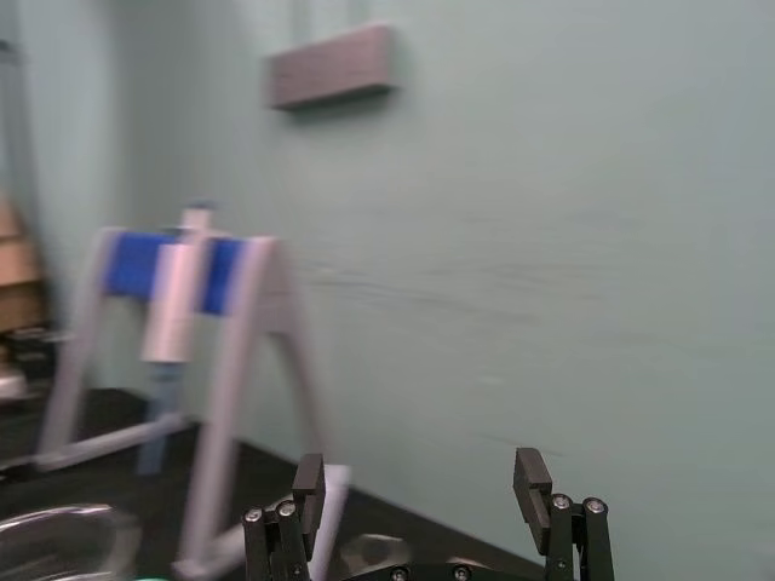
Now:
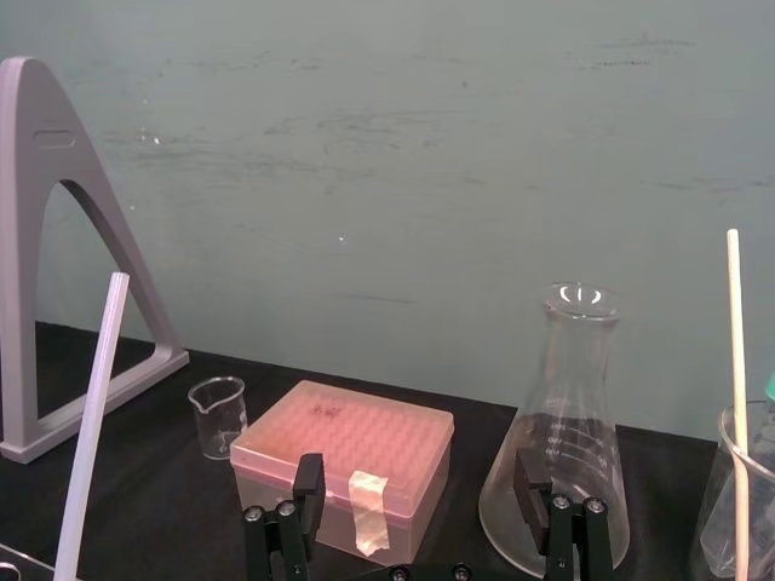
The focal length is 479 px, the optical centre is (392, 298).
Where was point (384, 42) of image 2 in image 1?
[551, 201]
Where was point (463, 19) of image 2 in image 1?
[634, 184]
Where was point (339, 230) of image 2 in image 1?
[490, 369]
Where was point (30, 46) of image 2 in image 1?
[249, 192]
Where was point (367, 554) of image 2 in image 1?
out of view
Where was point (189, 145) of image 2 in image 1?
[359, 277]
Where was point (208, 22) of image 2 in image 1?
[391, 178]
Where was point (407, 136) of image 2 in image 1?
[569, 287]
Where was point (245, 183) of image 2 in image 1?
[404, 314]
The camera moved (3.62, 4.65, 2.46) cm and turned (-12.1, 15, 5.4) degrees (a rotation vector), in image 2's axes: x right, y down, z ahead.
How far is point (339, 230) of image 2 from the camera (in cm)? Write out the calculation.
In image 1: (490, 369)
Lens distortion: small
With the camera's turn undone = (490, 369) rotated by (12.1, -15, -5.4) degrees = (364, 263)
Parallax in y = 263 - 230 = 33 px
Pixels from centre = 263 - 298 = -35 px
Depth = (focal length × move down - pixels from centre × move ahead) / parallax = (479 × 4.65 - (-35) × 2.46) / 33 = (2227.35 - (-86.1)) / 33 = 2313.45 / 33 = 70.1 cm
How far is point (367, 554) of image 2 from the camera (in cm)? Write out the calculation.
In image 1: out of view, so can't triangulate
Estimated depth ≈ 26.1 cm
